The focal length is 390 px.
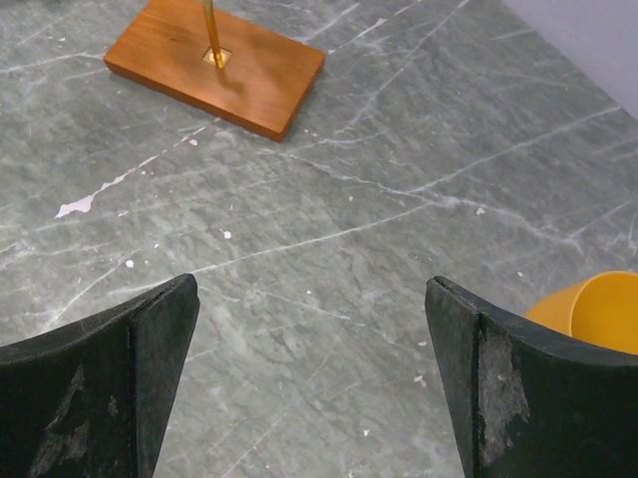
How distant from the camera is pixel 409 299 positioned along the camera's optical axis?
0.38m

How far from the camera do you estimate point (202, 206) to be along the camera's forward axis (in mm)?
394

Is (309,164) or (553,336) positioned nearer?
(553,336)

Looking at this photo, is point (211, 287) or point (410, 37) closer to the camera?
point (211, 287)

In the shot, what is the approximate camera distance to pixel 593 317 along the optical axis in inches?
10.83

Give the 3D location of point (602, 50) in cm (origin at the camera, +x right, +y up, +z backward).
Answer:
(33.4, 22.5, -46.9)

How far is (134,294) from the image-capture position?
361 mm

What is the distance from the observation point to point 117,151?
405mm

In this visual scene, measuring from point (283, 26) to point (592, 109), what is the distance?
395 millimetres

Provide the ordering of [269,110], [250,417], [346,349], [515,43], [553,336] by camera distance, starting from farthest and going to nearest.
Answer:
[515,43], [269,110], [346,349], [250,417], [553,336]

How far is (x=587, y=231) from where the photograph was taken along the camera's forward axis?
425 millimetres

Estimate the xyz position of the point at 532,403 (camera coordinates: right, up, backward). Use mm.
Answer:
(40, -33, -76)

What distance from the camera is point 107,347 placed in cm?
8.4

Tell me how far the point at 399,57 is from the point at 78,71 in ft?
1.22

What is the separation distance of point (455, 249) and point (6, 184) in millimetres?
454

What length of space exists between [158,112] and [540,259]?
1.441ft

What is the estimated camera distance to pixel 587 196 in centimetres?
43.9

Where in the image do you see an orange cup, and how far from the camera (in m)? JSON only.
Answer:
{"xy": [593, 312], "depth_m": 0.272}
